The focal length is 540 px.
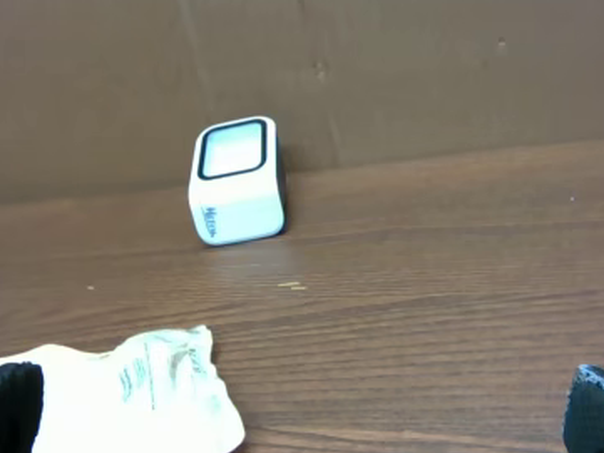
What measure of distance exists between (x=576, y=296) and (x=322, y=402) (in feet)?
0.614

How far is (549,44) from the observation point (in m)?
0.531

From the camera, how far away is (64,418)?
1.117 feet

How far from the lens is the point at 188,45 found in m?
0.632

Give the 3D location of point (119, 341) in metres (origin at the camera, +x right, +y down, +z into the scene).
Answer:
(-0.149, 0.094, 0.448)

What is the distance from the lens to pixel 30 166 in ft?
2.636

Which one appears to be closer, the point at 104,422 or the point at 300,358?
the point at 104,422

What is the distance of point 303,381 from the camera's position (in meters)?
0.362

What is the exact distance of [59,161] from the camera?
2.566 feet

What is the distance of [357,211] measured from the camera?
549 millimetres

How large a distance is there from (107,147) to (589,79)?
597 millimetres

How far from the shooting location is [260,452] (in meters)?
0.322

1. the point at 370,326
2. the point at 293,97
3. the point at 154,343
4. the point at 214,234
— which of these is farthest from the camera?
the point at 293,97

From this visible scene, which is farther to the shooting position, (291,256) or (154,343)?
(291,256)

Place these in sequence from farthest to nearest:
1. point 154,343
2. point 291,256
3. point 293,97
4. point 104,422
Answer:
point 293,97 → point 291,256 → point 154,343 → point 104,422

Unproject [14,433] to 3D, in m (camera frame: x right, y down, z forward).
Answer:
(-0.047, 0.034, 0.090)

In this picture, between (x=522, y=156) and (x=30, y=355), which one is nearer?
(x=30, y=355)

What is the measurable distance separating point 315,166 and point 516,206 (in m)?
0.259

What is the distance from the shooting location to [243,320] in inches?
17.11

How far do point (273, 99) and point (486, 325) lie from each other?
0.381m

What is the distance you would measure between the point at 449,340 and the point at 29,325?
375 mm

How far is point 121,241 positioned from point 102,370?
27.2cm

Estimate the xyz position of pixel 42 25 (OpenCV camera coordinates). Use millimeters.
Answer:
(-330, -256, 672)
